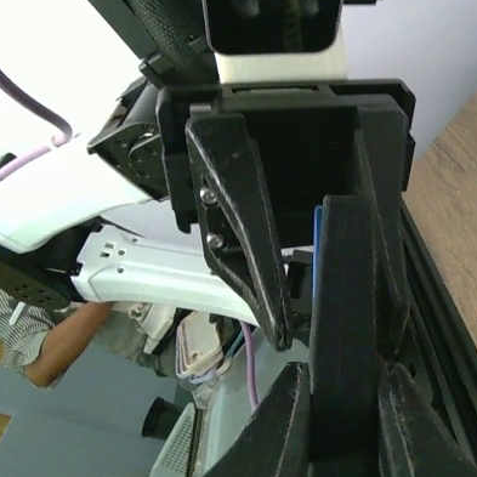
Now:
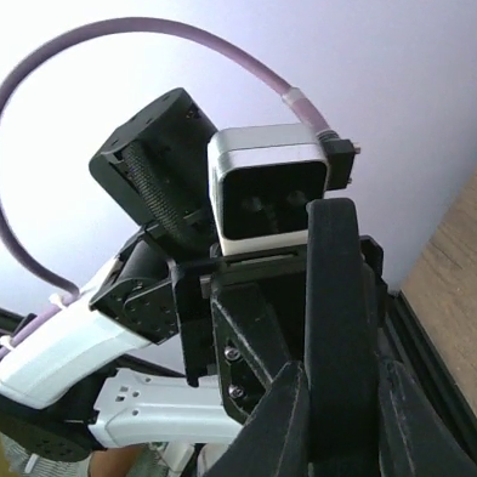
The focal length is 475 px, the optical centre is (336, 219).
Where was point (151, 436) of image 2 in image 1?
[134, 295]
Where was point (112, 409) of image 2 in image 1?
[96, 264]
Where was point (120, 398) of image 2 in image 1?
[105, 254]
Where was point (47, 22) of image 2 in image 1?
out of view
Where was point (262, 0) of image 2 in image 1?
out of view
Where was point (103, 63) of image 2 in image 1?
out of view
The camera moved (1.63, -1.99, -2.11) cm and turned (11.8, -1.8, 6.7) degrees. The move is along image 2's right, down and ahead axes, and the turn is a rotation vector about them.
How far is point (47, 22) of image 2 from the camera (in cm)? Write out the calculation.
Same point in image 1: out of view, so can't triangulate
Estimated depth ~ 58.2 cm
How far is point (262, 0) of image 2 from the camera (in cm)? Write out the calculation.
Same point in image 1: out of view, so can't triangulate
Estimated depth ~ 61.8 cm
